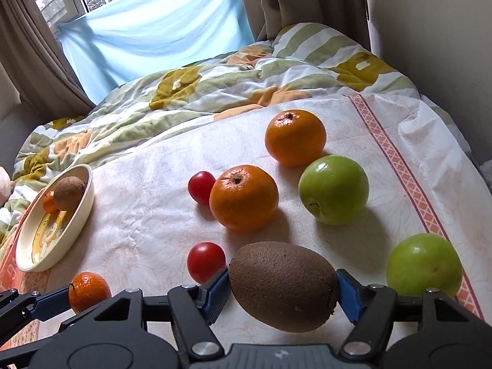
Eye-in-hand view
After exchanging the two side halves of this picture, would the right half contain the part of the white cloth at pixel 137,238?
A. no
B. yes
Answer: B
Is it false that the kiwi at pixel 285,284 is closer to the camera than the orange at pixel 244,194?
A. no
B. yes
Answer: A
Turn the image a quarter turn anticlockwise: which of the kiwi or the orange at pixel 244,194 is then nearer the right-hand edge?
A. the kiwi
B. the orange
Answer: A
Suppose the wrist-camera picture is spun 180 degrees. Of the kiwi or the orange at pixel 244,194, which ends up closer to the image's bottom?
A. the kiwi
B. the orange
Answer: B
